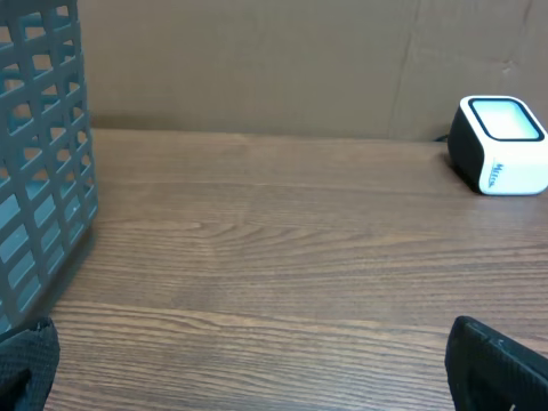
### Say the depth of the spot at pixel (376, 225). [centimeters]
41.6 cm

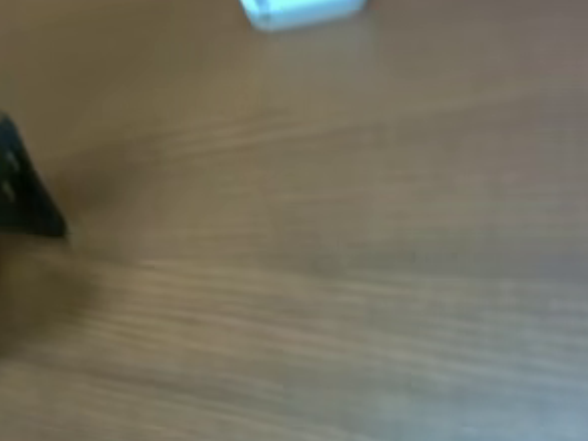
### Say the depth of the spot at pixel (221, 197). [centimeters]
43.5 cm

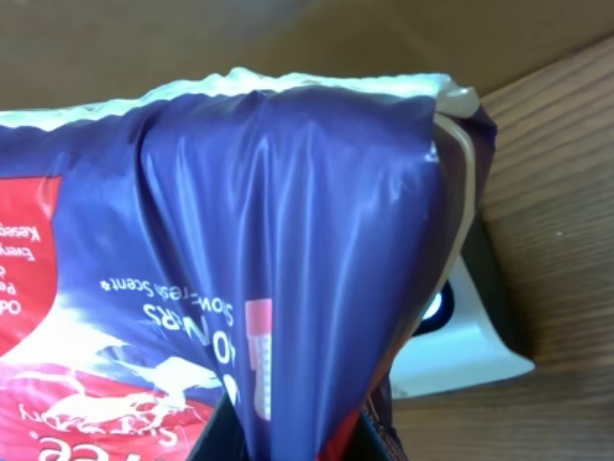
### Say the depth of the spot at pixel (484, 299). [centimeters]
21.5 cm

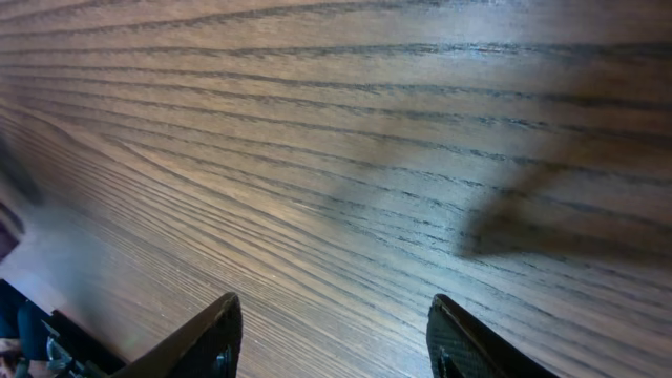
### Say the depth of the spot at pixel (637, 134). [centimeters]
6.8 cm

